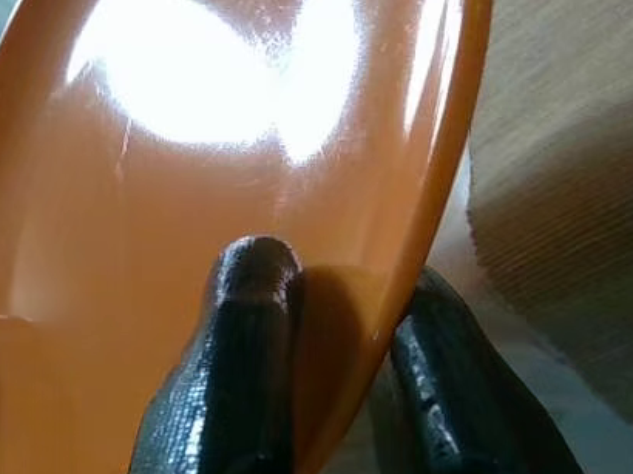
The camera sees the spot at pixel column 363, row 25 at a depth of 118 millimeters.
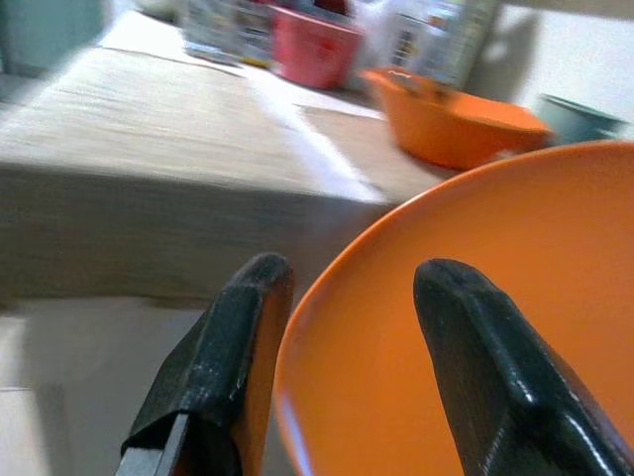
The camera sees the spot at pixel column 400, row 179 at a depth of 336 millimeters.
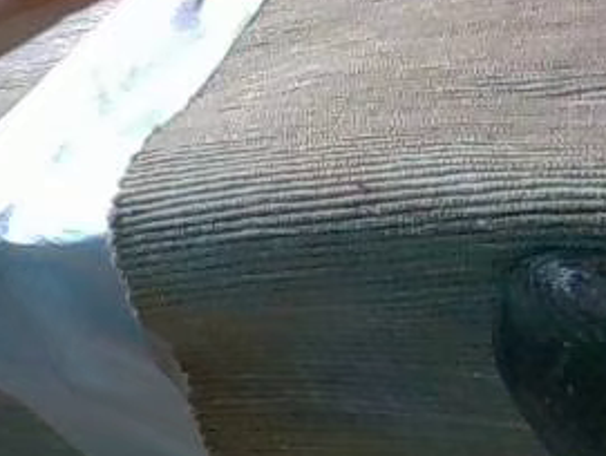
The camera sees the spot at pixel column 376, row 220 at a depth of 113 millimeters.
